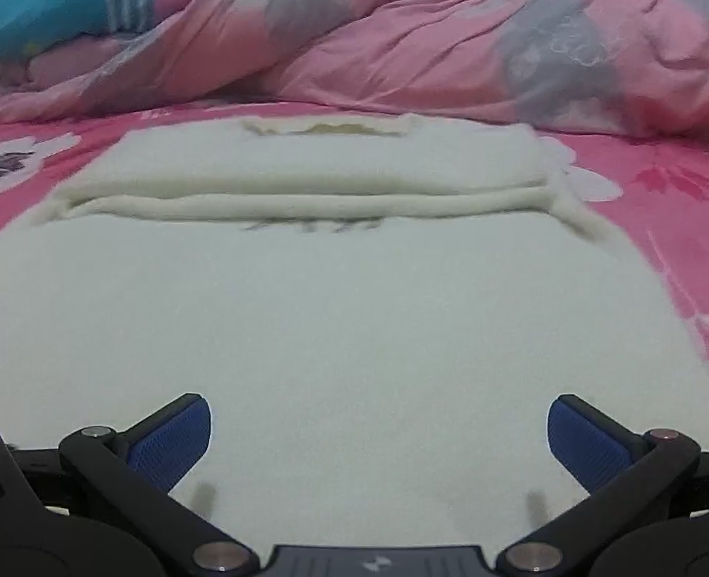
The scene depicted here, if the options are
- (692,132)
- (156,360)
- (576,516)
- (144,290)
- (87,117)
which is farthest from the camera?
(87,117)

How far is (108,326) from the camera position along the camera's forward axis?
247 millimetres

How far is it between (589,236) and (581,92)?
332 mm

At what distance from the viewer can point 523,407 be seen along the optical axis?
193mm

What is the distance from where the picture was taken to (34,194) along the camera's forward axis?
452 mm

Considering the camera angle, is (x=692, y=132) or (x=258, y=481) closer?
(x=258, y=481)

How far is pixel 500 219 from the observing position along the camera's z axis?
0.349 meters

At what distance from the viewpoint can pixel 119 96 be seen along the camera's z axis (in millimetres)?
675

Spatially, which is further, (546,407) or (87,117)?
(87,117)

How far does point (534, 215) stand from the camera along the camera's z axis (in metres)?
0.358

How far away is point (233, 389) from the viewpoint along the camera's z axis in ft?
0.684

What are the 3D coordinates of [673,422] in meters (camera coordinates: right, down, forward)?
(0.121, 0.052, 0.171)

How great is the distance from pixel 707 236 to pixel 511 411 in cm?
28.2

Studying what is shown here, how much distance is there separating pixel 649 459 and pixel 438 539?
0.293 ft

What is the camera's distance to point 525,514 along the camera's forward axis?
0.498ft

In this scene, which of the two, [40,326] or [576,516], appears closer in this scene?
[576,516]

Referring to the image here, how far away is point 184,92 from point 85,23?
0.206 metres

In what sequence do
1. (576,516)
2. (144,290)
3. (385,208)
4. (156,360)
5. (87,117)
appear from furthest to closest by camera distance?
(87,117)
(385,208)
(144,290)
(156,360)
(576,516)

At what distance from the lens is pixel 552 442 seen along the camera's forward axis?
0.121 meters

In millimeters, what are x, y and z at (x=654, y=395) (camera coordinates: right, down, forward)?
(120, 44, 187)

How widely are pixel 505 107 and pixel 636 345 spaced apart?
1.465 feet

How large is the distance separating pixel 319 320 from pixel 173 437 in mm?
143

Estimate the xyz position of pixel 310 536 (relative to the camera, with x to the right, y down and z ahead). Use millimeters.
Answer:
(-14, 75, 149)
